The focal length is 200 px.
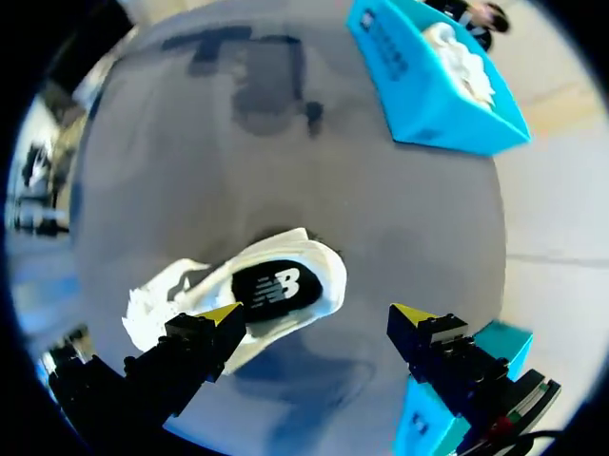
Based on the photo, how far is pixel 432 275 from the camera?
0.280m

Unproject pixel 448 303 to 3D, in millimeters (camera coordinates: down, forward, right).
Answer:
(126, 290, 237)

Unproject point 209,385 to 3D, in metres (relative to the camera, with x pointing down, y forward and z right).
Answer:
(0.238, 0.212, -0.169)

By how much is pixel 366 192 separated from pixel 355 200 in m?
0.021

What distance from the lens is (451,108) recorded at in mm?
159

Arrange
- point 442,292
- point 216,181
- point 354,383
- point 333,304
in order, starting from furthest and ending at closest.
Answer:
point 442,292 → point 354,383 → point 216,181 → point 333,304

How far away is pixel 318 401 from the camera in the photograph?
24.5 centimetres

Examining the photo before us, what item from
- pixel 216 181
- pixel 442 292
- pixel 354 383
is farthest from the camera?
pixel 442 292

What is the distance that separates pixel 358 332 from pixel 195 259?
0.787ft

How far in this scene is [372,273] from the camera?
0.259m

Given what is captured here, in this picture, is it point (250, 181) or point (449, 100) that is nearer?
point (449, 100)

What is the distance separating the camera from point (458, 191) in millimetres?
295

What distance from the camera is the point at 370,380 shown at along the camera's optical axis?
26.1 cm

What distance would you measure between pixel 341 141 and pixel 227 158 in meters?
0.152

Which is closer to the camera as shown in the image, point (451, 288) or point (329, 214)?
point (329, 214)

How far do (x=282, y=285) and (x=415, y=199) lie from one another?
225mm

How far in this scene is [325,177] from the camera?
24.8cm

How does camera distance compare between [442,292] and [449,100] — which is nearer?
[449,100]

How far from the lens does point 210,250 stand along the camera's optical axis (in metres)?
0.220

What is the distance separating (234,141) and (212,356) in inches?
9.71

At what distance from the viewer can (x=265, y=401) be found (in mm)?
229

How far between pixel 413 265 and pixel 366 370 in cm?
18.5

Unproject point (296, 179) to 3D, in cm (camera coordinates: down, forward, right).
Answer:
(-6.8, 24.1, -2.6)
